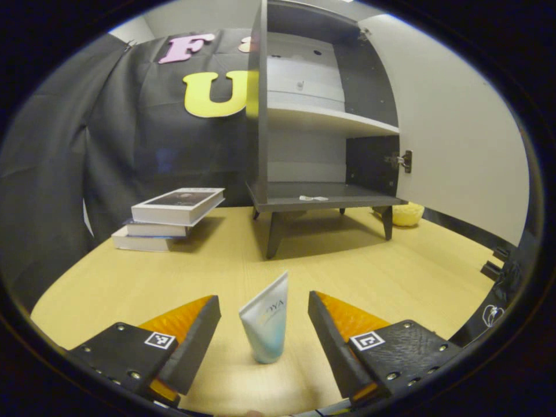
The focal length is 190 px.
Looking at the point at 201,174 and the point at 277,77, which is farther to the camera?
the point at 201,174

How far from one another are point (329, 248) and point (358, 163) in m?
0.35

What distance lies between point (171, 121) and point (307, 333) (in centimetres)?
95.1

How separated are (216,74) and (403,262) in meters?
1.11

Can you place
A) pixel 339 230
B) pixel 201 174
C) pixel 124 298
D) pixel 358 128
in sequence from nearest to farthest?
pixel 124 298 < pixel 358 128 < pixel 339 230 < pixel 201 174

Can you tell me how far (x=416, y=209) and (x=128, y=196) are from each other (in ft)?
3.88

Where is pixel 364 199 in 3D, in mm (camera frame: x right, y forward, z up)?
(188, 370, 22)

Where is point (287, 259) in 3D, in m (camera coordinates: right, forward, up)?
(0.023, 0.401, -0.130)

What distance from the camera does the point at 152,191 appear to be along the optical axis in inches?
28.05

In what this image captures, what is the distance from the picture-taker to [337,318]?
3.79 inches

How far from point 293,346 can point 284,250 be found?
28.1cm

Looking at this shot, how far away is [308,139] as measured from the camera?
58.2 cm

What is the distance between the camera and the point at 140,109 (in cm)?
58.2

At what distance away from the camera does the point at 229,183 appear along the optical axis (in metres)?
0.81

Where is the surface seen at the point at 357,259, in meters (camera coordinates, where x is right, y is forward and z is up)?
(0.184, 0.384, -0.132)

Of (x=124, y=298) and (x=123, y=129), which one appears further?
(x=123, y=129)

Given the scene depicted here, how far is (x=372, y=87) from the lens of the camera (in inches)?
17.04

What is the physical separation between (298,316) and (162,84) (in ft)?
3.69

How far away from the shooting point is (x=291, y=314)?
0.790ft

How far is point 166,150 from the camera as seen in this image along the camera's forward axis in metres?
0.69

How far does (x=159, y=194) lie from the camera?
2.391 ft

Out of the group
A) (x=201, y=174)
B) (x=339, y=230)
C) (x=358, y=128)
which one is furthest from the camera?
(x=201, y=174)
